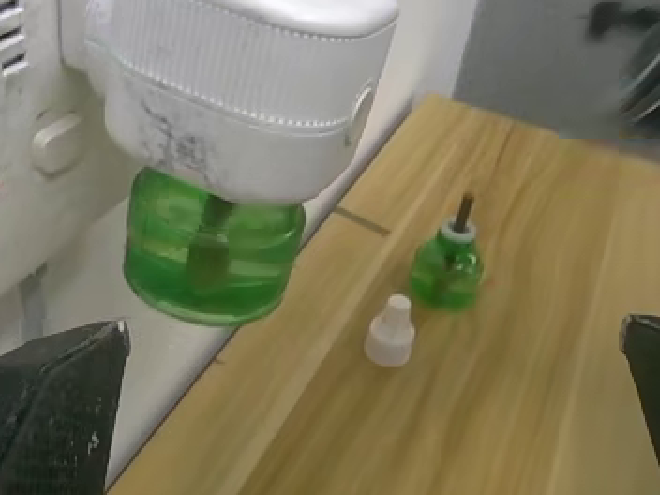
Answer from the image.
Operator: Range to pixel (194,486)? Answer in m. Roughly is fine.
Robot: about 0.34 m
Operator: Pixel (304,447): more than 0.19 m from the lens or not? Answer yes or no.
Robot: yes
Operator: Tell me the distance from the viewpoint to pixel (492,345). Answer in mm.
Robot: about 430 mm
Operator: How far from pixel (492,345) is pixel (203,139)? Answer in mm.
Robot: about 326 mm
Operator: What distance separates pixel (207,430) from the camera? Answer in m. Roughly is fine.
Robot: about 0.37 m
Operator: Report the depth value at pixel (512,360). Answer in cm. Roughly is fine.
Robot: about 42 cm
